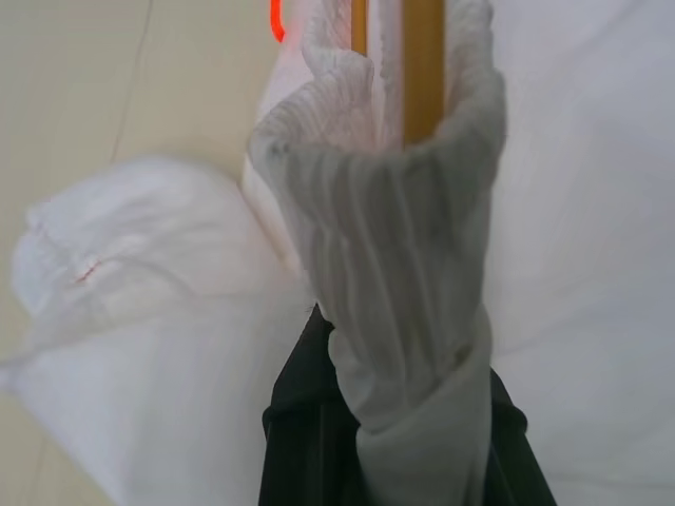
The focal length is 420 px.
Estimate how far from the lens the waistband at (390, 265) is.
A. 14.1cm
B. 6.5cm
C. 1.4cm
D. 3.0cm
B.
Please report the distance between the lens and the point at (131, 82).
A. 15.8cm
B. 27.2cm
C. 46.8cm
B.
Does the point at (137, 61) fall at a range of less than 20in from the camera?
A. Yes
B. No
A.
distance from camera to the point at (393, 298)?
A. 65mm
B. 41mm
A.
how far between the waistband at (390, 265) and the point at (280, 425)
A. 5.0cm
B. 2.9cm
B.
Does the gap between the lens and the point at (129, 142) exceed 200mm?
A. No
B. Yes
B.
